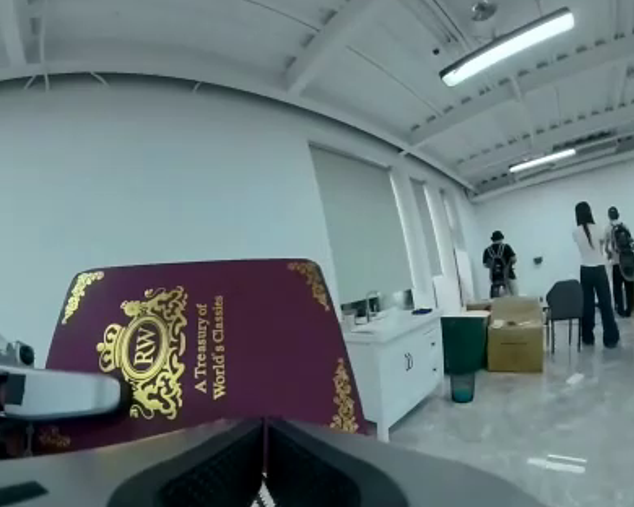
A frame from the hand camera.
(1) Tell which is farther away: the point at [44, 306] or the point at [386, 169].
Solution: The point at [386, 169].
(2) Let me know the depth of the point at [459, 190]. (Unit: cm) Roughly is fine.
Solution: ~491 centimetres.
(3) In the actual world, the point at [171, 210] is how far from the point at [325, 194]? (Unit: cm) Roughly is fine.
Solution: ~146 centimetres.
